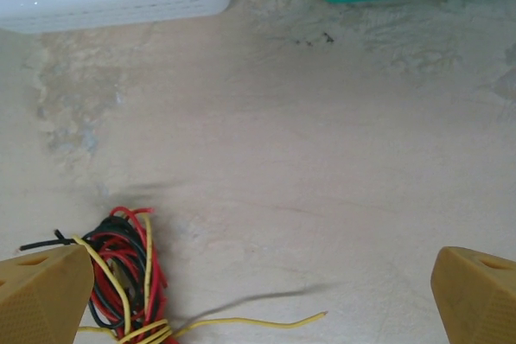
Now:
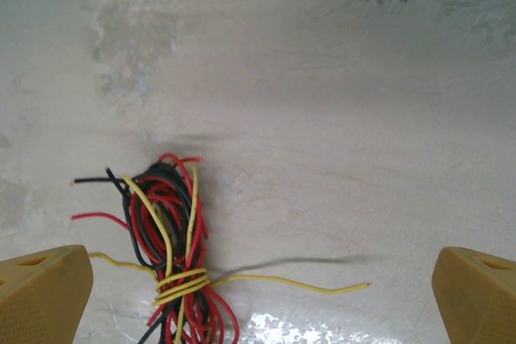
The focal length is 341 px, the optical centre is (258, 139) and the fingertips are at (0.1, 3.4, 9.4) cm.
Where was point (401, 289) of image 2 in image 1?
[358, 313]
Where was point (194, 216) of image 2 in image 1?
[150, 267]
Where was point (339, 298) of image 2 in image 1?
[301, 330]
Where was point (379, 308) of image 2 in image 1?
[340, 334]
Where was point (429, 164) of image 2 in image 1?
[369, 190]
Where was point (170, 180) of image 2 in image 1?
[123, 233]
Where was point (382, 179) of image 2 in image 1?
[328, 208]
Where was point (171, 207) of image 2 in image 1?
[126, 260]
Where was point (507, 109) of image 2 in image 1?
[430, 132]
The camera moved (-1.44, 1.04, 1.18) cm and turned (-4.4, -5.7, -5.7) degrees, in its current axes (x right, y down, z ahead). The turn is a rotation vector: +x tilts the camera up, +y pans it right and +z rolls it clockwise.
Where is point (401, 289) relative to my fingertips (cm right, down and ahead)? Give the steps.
Match in image 1: (358, 313)
Lens distortion: small
Corrected for the turn = (358, 313) rotated by (4.4, 5.7, 5.7) degrees = (375, 297)
Disparity in x = 375 - 401 = -26 px
Pixels from centre = 375 - 258 = 117 px
Depth = (focal length × move right - pixels from centre × move ahead) / disparity = (341 × (-1.44) - 117 × 1.18) / (-26) = (-491.04 - 138.06) / (-26) = -629.1 / (-26) = 24.2 cm
Right of the camera ≈ 10.2 cm
Down from the camera ≈ 10.8 cm
Offset = (right, down, depth) - fingertips = (10.2, 10.8, 24.2) - (0.1, 3.4, 9.4) = (10.1, 7.4, 14.8) cm
Between the fingers? no
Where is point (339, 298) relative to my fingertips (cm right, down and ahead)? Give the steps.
Match in image 1: (301, 330)
Lens distortion: small
Corrected for the turn = (301, 330) rotated by (4.4, 5.7, 5.7) degrees = (316, 304)
Disparity in x = 316 - 339 = -23 px
Pixels from centre = 316 - 258 = 58 px
Depth = (focal length × move right - pixels from centre × move ahead) / disparity = (341 × (-1.44) - 58 × 1.18) / (-23) = (-491.04 - 68.44) / (-23) = -559.48 / (-23) = 24.3 cm
Right of the camera = (x - centre x) × depth / focal length = (339 - 258) × 24.3 / 341 = 5.8 cm
Down from the camera = (y - centre y) × depth / focal length = (298 - 139) × 24.3 / 341 = 11.3 cm
Offset = (right, down, depth) - fingertips = (5.8, 11.3, 24.3) - (0.1, 3.4, 9.4) = (5.7, 7.9, 14.9) cm
Between the fingers? no
